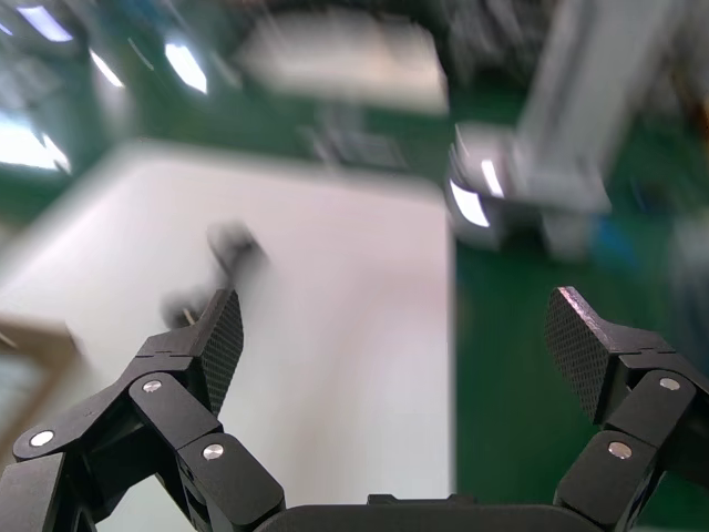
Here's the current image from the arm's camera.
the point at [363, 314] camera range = 56.8 cm
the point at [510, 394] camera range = 49.6 cm
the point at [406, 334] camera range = 54.8 cm
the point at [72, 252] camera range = 62.2 cm
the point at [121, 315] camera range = 55.3 cm
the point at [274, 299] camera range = 57.9 cm
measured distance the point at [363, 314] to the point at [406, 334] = 5.6 cm
